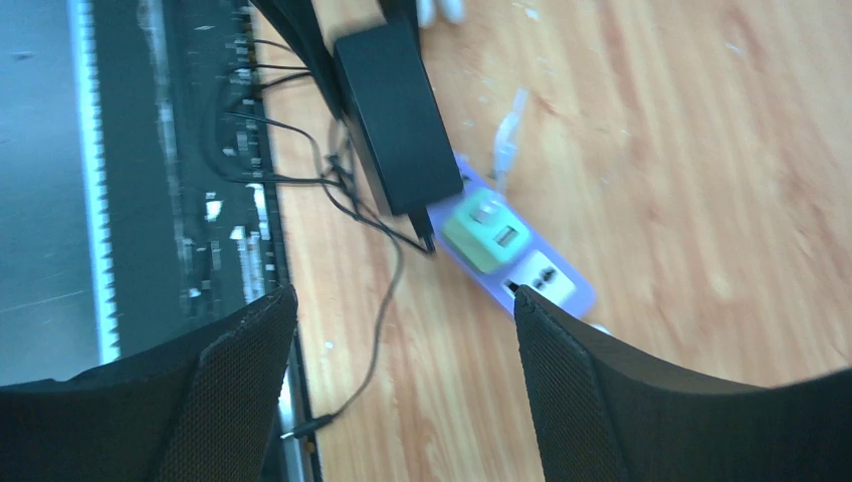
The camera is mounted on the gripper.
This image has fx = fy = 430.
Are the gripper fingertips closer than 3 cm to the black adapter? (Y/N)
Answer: N
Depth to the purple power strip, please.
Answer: 26.8 cm
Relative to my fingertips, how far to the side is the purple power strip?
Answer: 10.3 cm to the right
